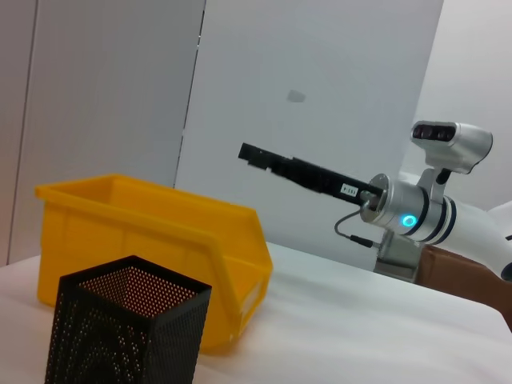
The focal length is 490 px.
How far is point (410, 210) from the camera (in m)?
0.510
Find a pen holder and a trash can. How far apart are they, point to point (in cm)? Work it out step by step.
Pen holder: pixel (129, 328), depth ≈ 28.2 cm
Trash can: pixel (161, 241), depth ≈ 43.8 cm
Offset across the image ≈ 3.7 cm
Depth offset = 43.8 − 28.2 = 15.6 cm
Straight-line distance = √(offset across the image² + depth offset²) = √(3.7² + 15.6²) = 16.0 cm
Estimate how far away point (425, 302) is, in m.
0.732
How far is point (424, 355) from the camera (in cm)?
55.8
